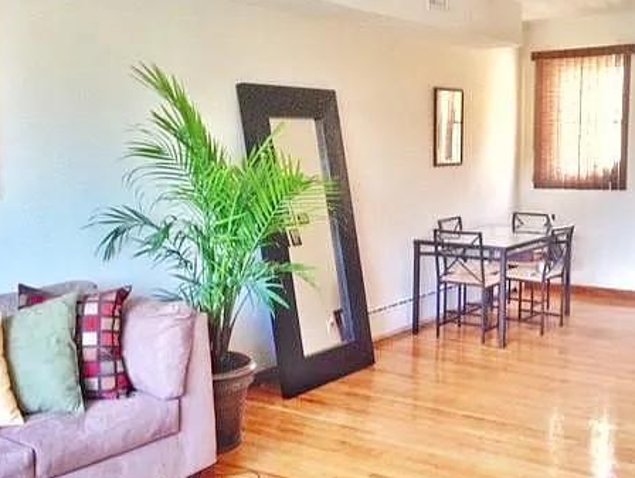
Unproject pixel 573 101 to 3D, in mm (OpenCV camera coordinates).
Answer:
(2294, -1234, 7233)

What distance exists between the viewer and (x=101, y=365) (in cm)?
312

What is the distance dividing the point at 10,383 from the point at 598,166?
5.62m

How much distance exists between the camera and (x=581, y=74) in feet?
23.5

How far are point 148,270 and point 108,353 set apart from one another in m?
1.06

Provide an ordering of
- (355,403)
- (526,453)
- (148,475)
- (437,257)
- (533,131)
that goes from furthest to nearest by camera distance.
(533,131) → (437,257) → (355,403) → (526,453) → (148,475)

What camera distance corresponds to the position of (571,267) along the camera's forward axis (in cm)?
725

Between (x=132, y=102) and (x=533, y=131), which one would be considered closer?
(x=132, y=102)

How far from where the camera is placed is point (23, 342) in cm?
294

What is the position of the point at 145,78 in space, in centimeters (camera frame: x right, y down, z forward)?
(-79, -74, 384)

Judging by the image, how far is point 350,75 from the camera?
538 centimetres

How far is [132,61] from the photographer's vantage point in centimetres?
399

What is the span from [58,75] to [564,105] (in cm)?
495

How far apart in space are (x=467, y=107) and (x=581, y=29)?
144 cm

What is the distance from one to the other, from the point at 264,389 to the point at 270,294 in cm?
120

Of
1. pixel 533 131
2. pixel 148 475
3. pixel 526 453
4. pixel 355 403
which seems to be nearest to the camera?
pixel 148 475

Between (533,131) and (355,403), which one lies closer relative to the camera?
(355,403)

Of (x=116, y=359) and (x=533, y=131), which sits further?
(x=533, y=131)

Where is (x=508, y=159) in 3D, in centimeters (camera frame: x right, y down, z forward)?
(173, -72, 736)

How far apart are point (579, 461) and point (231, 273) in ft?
5.71

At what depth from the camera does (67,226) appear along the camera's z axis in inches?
148

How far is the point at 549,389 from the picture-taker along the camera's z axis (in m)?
4.64

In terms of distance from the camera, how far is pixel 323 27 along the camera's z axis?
5117 mm
